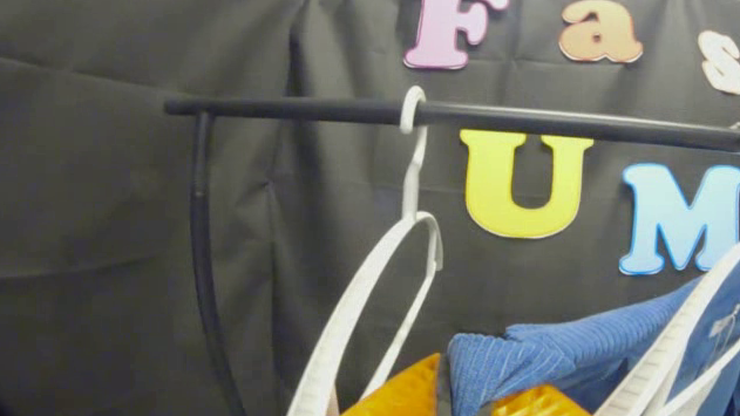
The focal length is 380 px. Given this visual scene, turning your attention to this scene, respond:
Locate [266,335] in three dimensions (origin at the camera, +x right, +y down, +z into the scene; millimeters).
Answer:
(-290, 392, 932)

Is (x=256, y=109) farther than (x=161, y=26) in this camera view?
No

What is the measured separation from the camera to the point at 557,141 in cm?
85.7

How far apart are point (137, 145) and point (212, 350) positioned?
0.50 metres

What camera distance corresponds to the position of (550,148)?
0.87 m

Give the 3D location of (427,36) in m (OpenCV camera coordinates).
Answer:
(0.148, -0.552, 0.953)

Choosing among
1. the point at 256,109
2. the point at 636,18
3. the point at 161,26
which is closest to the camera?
the point at 256,109

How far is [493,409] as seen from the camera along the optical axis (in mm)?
93

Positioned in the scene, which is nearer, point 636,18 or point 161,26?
point 161,26

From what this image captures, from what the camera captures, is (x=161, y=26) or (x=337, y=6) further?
(x=337, y=6)

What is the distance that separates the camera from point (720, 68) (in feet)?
2.17

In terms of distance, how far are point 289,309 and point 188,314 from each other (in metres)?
0.27

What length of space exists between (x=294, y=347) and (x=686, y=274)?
3.444 feet

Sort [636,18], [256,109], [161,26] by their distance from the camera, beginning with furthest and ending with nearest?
[636,18], [161,26], [256,109]

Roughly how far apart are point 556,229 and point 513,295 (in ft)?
0.72

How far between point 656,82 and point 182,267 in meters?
1.33

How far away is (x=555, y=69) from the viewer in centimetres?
86.2

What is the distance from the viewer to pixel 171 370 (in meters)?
0.70

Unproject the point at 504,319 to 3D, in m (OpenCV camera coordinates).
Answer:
(0.313, 0.319, 0.836)

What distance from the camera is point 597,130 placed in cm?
20.2

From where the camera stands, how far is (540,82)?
880 mm

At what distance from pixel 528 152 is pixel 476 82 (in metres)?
0.26

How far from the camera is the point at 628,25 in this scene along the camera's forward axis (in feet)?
2.52
